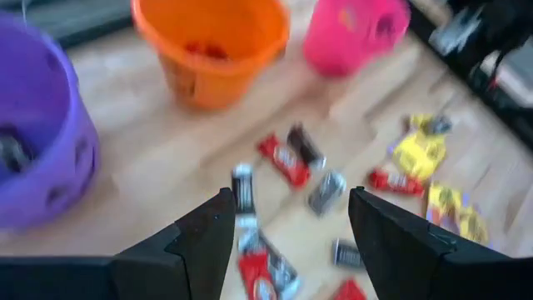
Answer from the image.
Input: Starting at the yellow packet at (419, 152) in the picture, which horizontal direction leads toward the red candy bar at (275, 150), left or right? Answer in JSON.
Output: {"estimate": "left"}
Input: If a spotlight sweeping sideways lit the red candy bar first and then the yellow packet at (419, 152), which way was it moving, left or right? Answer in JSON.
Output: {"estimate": "right"}
